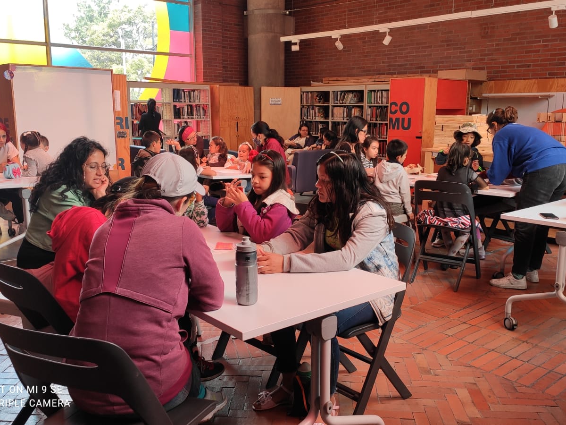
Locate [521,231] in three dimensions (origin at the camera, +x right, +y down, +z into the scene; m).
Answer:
(1.88, 0.15, 4.19)

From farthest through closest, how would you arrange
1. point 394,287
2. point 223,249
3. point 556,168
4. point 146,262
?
point 556,168, point 223,249, point 394,287, point 146,262

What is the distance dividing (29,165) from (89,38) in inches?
231

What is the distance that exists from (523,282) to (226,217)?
2.63 m

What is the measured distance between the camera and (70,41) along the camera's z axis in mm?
10119

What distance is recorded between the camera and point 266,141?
293 inches

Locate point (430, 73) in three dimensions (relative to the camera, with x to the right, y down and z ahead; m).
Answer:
(2.68, -2.52, 9.67)

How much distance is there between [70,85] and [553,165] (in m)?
5.20

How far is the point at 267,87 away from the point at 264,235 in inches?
338

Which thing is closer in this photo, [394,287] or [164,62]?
[394,287]

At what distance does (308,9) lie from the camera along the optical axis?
11.5 metres

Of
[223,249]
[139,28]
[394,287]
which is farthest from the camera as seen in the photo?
[139,28]

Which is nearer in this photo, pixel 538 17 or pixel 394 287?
pixel 394 287

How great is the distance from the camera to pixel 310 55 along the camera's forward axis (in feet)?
38.5

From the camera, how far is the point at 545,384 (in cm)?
283

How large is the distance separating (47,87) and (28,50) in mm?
4475

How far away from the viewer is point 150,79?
10655 mm

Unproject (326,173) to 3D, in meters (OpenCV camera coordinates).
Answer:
(0.20, -0.18, 2.44)

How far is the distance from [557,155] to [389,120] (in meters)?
4.95

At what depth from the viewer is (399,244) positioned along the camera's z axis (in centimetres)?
264

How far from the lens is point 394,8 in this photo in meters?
10.1

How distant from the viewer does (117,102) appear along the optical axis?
668cm

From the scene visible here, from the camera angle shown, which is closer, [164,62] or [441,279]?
[441,279]
